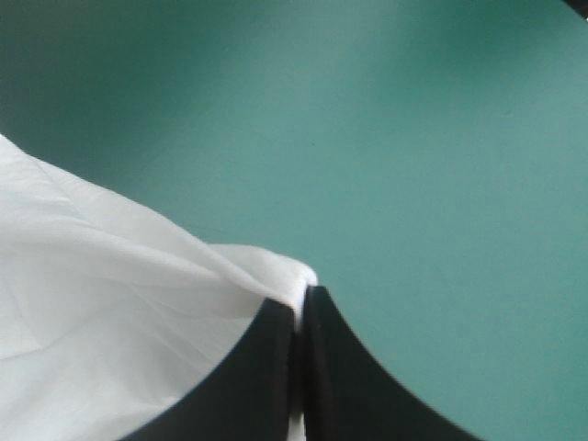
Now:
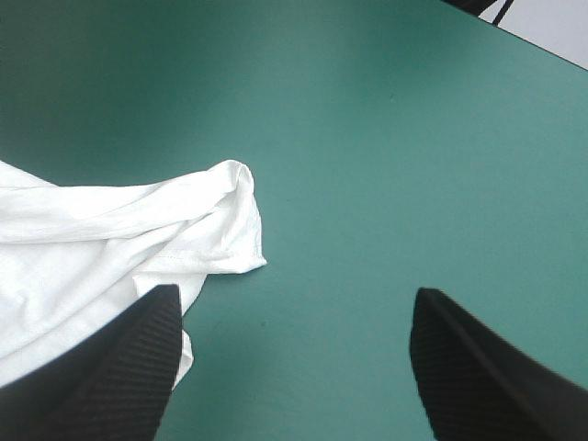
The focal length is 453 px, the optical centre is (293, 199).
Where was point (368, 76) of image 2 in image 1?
[486, 87]
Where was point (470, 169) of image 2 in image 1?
[577, 217]
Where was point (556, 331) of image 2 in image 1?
out of view
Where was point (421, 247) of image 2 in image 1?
[513, 296]
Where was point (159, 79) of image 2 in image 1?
[256, 39]
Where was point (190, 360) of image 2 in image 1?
hidden
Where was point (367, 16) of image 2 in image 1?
[494, 17]
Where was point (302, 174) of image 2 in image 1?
[398, 185]
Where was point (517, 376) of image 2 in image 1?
on the gripper
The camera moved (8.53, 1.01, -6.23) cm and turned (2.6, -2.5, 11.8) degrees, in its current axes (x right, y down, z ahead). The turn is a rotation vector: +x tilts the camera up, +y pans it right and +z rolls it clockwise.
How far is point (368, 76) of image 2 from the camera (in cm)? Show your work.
Match in image 1: (486, 87)
Lens distortion: small
Without the rotation = (486, 87) rotated by (-2.6, 2.5, -11.8) degrees = (482, 67)
Parallax in x = 482 - 368 = 114 px
Pixels from centre = 482 - 293 = 189 px
Depth = (focal length * move right - pixels from centre * move ahead) / parallax = (453 * 8.53 - 189 * (-6.23)) / 114 = (3864.09 - (-1177.47)) / 114 = 5041.56 / 114 = 44.2 cm
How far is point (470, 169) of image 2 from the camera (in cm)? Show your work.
Match in image 1: (577, 217)
Lens distortion: small
Without the rotation = (577, 217) rotated by (-2.6, 2.5, -11.8) degrees = (605, 176)
Parallax in x = 605 - 470 = 135 px
Pixels from centre = 605 - 293 = 312 px
Depth = (focal length * move right - pixels from centre * move ahead) / parallax = (453 * 8.53 - 312 * (-6.23)) / 135 = (3864.09 - (-1943.76)) / 135 = 5807.85 / 135 = 43.0 cm
